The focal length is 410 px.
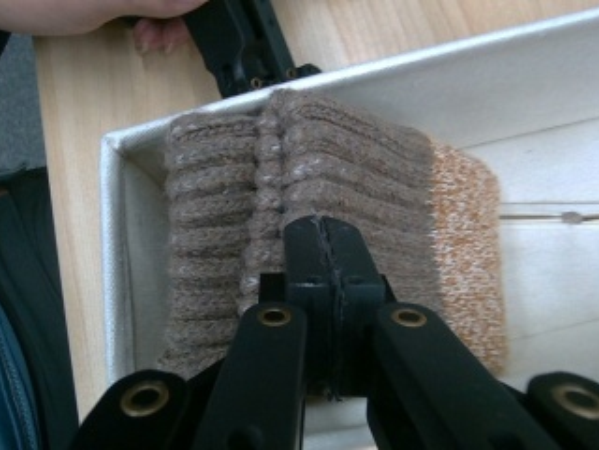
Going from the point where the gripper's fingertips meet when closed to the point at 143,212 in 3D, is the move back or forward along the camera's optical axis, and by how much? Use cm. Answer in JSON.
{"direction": "forward", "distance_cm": 2.3}

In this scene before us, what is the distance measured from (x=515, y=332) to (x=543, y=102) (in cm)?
10.6

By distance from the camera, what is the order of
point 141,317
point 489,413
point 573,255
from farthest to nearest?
1. point 573,255
2. point 141,317
3. point 489,413

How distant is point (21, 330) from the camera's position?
0.878ft

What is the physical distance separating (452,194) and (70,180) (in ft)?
0.65

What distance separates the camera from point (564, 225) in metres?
0.20

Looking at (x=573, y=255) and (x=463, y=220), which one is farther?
(x=573, y=255)

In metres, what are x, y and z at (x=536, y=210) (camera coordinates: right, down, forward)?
(0.117, -0.007, 0.205)

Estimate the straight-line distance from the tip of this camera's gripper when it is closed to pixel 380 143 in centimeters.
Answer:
5.0

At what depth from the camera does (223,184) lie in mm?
110

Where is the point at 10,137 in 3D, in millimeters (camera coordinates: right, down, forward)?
(-650, -196, 883)

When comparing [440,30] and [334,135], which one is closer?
[334,135]

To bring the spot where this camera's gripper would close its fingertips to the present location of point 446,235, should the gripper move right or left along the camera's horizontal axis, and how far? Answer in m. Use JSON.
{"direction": "right", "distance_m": 0.056}

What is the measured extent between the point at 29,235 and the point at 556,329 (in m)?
0.34

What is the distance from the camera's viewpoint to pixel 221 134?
0.11 m

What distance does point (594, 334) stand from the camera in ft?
0.65

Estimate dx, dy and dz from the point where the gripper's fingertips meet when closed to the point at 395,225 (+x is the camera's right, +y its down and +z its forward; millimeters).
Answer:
(30, -6, 33)

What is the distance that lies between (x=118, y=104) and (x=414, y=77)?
17.4cm

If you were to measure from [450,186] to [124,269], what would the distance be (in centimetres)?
12.9

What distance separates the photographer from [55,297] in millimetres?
278

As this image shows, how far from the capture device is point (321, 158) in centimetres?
10.9

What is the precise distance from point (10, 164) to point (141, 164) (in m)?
0.95

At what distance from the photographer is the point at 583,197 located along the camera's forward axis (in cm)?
20.6

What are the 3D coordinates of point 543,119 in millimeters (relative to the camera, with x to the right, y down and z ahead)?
(117, -51, 198)

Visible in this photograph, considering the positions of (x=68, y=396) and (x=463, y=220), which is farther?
(x=68, y=396)

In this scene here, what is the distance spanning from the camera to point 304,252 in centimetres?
8.9

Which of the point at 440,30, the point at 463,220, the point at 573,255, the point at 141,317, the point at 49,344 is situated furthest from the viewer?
the point at 49,344
